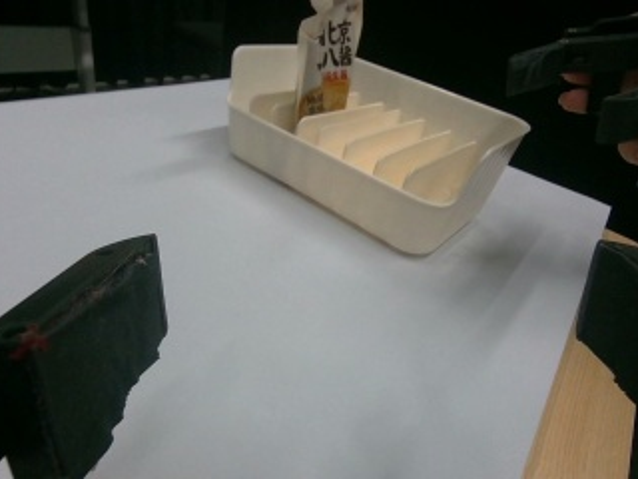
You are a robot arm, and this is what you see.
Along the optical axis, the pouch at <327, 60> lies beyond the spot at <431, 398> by 12.6 centimetres.
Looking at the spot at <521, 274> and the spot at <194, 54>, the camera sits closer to the spot at <521, 274>.
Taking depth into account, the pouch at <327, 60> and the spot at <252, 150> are 9.8 centimetres apart.
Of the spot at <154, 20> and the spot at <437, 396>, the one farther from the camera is the spot at <154, 20>.
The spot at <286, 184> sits 38.0 centimetres from the camera.
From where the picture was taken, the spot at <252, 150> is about 37.9 centimetres away.
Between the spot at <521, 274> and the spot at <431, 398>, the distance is 16.1 centimetres.
